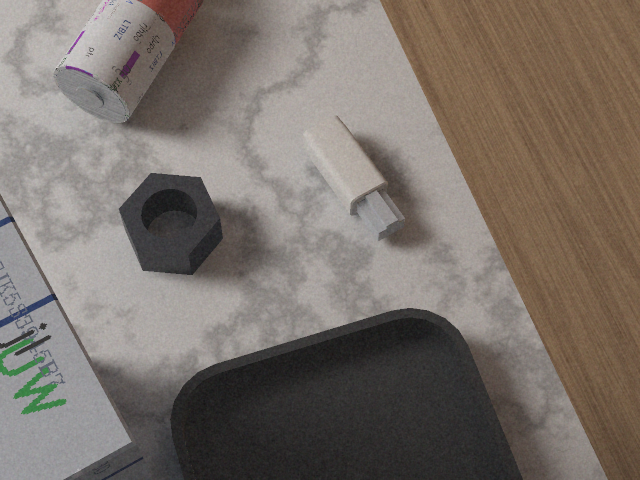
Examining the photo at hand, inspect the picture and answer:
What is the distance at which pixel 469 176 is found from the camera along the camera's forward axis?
1.504 ft

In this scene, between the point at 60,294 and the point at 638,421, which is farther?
the point at 60,294

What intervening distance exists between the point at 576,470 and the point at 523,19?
15.7 cm

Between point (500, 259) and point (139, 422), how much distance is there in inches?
5.67

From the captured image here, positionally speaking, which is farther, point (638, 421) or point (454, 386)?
point (454, 386)

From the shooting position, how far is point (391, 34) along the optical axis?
1.625 ft

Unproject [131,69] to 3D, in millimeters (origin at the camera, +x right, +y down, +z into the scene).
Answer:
(-71, -64, 454)

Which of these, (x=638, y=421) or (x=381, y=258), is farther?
(x=381, y=258)

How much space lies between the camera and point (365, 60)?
48.9cm

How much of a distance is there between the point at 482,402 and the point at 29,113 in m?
0.210

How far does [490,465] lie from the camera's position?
1.353ft

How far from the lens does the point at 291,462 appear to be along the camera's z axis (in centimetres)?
41.2

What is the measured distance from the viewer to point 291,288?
0.444 metres

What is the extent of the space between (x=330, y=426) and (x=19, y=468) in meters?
0.183

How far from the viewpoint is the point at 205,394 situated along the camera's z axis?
16.65 inches

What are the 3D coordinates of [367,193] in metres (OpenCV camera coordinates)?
(0.018, -0.017, 0.447)

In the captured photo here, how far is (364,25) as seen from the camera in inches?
19.57
